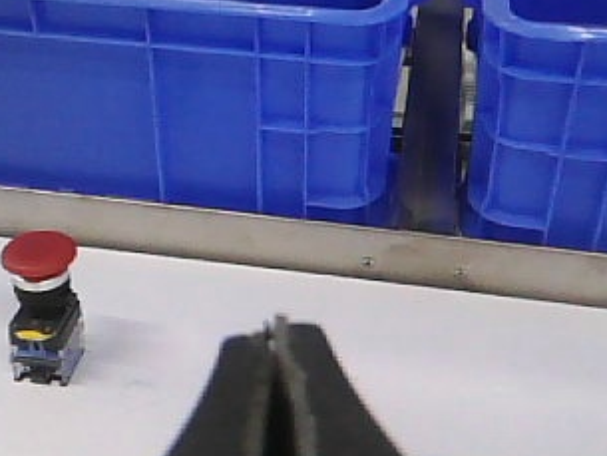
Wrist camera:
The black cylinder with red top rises 75 millimetres from the table.
